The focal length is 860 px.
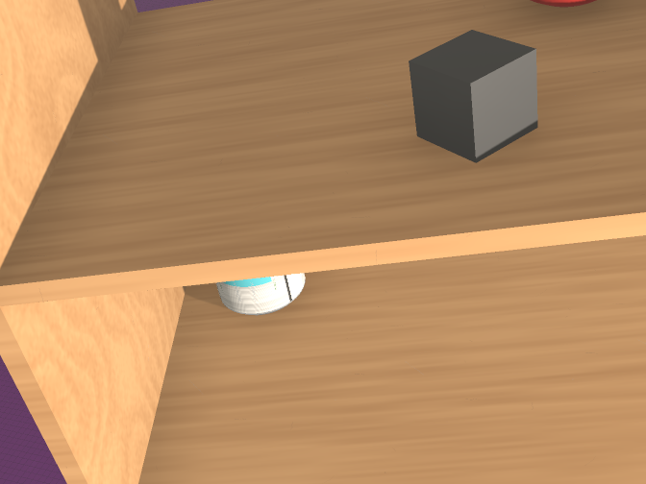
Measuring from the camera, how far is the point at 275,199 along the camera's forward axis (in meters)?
0.312

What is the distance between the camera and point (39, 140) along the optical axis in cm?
34.9

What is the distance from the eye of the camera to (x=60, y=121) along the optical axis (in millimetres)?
372

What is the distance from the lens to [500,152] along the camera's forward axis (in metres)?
0.313

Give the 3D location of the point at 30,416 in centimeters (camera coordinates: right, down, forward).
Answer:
(-70.1, 41.8, 202.8)

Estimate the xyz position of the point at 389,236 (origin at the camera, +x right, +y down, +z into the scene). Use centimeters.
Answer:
(2.2, -0.2, 28.2)

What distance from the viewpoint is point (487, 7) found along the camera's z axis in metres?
0.422

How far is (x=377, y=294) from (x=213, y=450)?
0.138 m

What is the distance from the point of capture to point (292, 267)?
0.942 feet

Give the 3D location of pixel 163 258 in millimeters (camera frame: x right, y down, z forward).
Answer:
(-55, 6, 293)

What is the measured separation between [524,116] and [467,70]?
31mm

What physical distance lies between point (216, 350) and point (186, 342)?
22 mm

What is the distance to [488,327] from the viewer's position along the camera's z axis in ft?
1.530

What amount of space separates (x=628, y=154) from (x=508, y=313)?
188 mm

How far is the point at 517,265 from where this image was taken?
1.656ft

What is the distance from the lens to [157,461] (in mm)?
426

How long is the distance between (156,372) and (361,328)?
0.381ft
